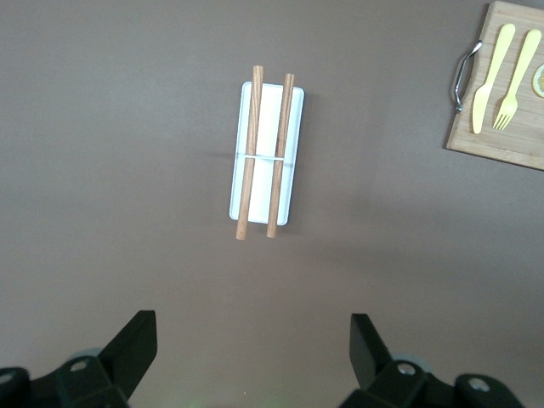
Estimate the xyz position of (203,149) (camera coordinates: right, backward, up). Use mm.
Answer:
(-126, -586, 104)

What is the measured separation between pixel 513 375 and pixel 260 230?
1.891 ft

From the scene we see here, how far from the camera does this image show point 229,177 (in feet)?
1.947

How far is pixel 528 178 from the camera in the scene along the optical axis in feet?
1.911

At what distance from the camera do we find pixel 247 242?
0.613 m

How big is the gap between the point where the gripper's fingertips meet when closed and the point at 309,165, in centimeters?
45.1

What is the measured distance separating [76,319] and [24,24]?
0.539m

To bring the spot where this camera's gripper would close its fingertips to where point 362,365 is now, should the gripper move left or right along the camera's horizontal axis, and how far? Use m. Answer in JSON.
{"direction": "right", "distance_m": 0.045}

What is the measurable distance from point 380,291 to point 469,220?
0.207m

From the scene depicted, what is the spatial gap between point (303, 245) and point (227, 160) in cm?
20.8

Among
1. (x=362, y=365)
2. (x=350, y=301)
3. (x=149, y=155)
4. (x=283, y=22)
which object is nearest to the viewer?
(x=362, y=365)

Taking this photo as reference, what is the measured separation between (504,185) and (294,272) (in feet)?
1.343

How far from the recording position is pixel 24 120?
0.582 meters

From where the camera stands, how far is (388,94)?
56.4 cm

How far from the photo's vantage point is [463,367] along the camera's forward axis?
0.645m

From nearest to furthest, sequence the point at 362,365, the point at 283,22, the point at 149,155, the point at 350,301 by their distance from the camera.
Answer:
the point at 362,365, the point at 283,22, the point at 149,155, the point at 350,301

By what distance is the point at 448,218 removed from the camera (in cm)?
59.8

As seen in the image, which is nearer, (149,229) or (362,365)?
(362,365)

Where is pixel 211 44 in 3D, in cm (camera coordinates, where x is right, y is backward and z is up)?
(-10.8, -55.6, 27.7)

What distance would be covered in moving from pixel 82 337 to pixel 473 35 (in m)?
0.908

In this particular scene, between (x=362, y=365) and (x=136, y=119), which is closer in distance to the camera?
(x=362, y=365)

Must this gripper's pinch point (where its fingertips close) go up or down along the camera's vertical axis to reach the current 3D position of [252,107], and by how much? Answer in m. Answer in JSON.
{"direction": "up", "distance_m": 0.198}

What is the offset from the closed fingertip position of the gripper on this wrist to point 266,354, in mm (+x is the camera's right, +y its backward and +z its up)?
(-6, -486, -229)

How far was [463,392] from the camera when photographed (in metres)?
0.094

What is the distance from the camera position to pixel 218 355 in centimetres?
65.3

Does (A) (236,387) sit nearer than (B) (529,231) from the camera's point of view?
No

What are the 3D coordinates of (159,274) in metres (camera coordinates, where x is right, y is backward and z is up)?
(-0.220, -0.626, -0.127)
